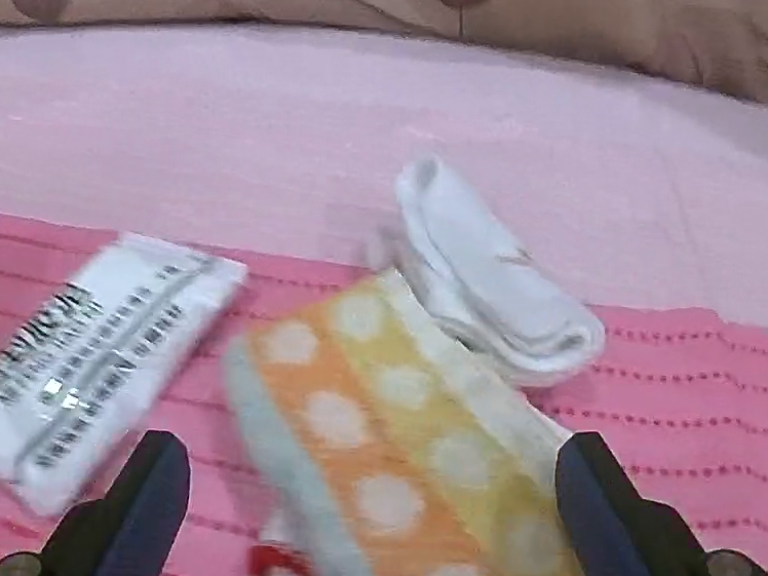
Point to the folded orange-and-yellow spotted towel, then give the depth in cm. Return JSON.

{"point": [427, 504], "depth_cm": 13}

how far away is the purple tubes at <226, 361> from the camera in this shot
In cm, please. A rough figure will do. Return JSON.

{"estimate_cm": null}

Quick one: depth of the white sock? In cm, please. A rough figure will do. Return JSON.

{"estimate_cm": 18}

